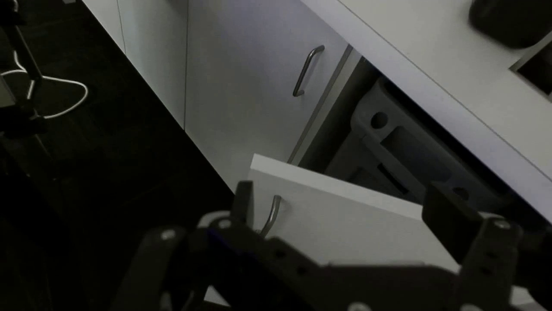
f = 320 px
Along the viewing direction, how far away is the spot at <304, 86>? In cm, please. Leave out the unit.
Answer: 58.3
what depth is the grey bin near <387, 129> at
In cm, please. Leave out the unit.
Answer: 50.0
Which sits in front relative to the camera, the spot at <492, 238> or the spot at <530, 153>?
Answer: spot at <492, 238>
Which lies at a shorter distance from the camera: the spot at <90, 99> or the spot at <408, 131>?
Answer: spot at <408, 131>
I need to know which is nearer the camera, the spot at <296, 39> or the spot at <193, 130>.
Answer: spot at <296, 39>
Could you work out the distance between the grey bin near <387, 129> and the spot at <492, 238>? In cm, please. Leave out the unit.
Answer: 41.7
